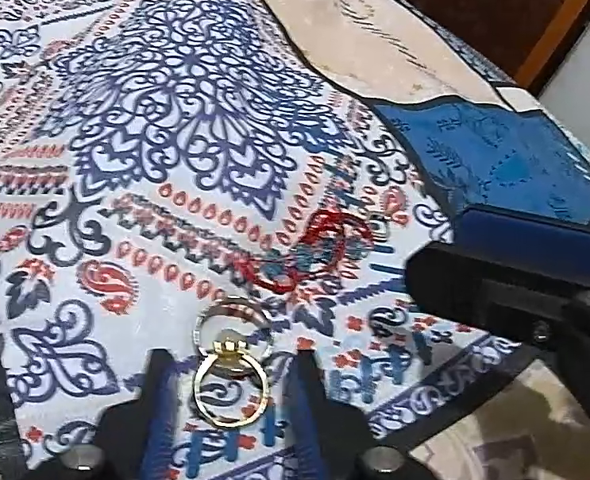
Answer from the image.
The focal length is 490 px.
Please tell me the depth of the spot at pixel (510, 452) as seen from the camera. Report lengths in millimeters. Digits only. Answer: 110
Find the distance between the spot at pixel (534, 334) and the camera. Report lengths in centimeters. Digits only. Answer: 9.6
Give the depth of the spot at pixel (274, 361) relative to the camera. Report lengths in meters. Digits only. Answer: 0.125
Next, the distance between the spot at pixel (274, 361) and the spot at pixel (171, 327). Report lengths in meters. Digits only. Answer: 0.028
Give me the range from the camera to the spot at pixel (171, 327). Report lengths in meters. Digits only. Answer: 0.123
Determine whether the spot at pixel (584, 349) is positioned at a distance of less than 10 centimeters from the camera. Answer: Yes.
